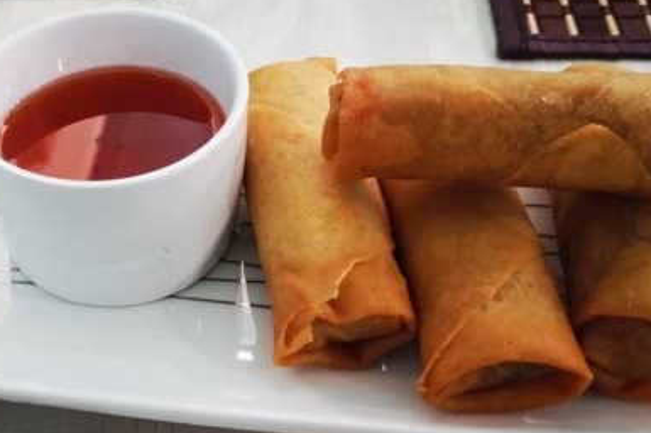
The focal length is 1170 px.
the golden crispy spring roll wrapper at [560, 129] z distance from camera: 241mm
